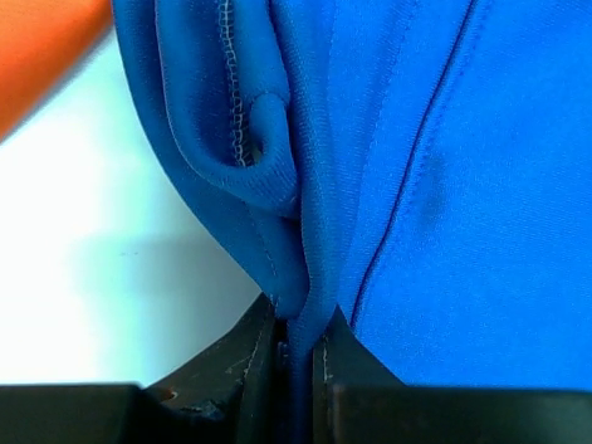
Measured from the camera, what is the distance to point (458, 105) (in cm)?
15.8

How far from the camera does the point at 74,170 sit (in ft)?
0.511

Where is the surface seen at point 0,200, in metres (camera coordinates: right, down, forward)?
(-0.087, -0.006, 0.149)

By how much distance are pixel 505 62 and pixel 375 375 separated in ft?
0.417

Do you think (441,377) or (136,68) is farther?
(441,377)

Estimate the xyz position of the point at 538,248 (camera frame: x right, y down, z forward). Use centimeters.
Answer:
(8.6, 0.9, 17.0)

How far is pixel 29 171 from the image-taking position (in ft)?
0.495

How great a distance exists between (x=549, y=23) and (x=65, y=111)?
162mm

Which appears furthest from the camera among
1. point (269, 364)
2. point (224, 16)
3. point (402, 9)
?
point (402, 9)

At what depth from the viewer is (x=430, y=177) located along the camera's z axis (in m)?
0.155

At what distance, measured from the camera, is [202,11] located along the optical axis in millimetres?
121

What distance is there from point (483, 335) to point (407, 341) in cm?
3.0

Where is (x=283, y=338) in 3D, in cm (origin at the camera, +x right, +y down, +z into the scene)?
(-0.3, 2.6, 10.8)

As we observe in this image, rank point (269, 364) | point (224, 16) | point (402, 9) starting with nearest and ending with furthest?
1. point (269, 364)
2. point (224, 16)
3. point (402, 9)

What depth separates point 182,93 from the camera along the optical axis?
4.50 inches

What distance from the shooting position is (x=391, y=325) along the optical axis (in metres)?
0.154

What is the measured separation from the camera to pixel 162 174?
0.166 meters

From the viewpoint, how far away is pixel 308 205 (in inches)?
4.36

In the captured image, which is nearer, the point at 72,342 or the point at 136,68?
the point at 136,68

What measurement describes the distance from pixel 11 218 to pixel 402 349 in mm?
126

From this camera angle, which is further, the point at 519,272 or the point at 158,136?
the point at 519,272

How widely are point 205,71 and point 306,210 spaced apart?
0.040m

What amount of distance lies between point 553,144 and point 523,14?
0.148 feet
